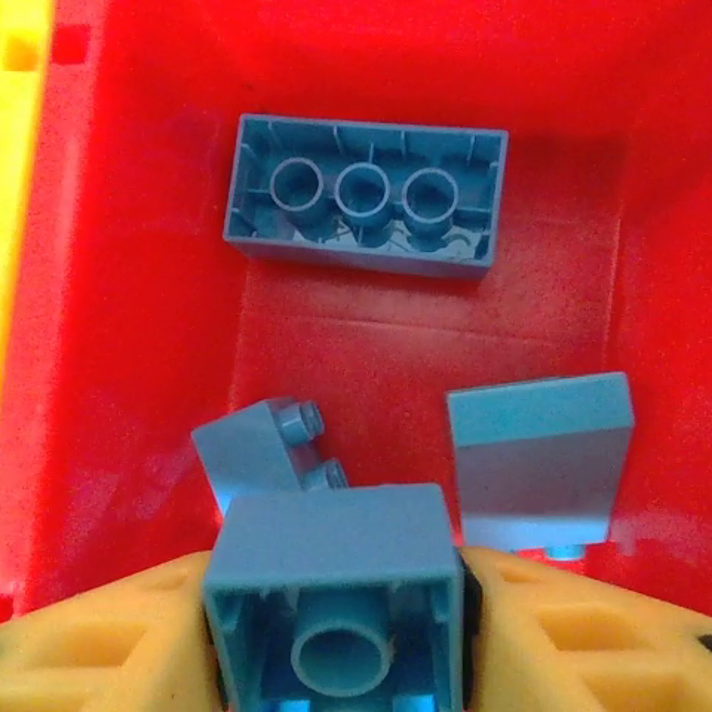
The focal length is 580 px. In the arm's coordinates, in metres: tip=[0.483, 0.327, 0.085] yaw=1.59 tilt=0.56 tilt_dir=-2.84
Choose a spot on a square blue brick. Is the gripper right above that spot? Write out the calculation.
Square blue brick: at (334, 594)
Where the gripper would land: (342, 576)
Offset right in the picture ≈ 0.002 m
Offset up in the picture ≈ 0.002 m
Picture right, in the arm's axes = (cos(yaw), sin(yaw)) = (cos(1.59), sin(1.59)) = (-0.019, 1.000)
Picture up, in the arm's axes = (-sin(yaw), cos(yaw)) = (-1.000, -0.019)
Move = offset right × picture right + offset up × picture up = 0.002 × (-0.019, 1.000) + 0.002 × (-1.000, -0.019) = (-0.002, 0.002) m
Goal = tip + move = (0.483, 0.327) + (-0.002, 0.002) = (0.481, 0.329) m
Distance to move = √((-0.002)² + 0.002²) = 0.003 m
Lined up (within 0.02 m)? 0.003 < 0.02, so yes
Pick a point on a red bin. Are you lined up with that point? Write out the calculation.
Red bin: at (116, 297)
Where the gripper would land: (342, 576)
Offset right in the picture ≈ -0.039 m
Offset up in the picture ≈ 0.047 m
Picture right, in the arm's axes = (cos(yaw), sin(yaw)) = (cos(1.59), sin(1.59)) = (-0.019, 1.000)
Picture up, in the arm's axes = (-sin(yaw), cos(yaw)) = (-1.000, -0.019)
Move = offset right × picture right + offset up × picture up = -0.039 × (-0.019, 1.000) + 0.047 × (-1.000, -0.019) = (-0.046, -0.040) m
Goal = tip + move = (0.483, 0.327) + (-0.046, -0.040) = (0.437, 0.287) m
Distance to move = √((-0.046)² + (-0.040)²) = 0.061 m
Lined up (within 0.02 m)? 0.061 ≥ 0.02, so no
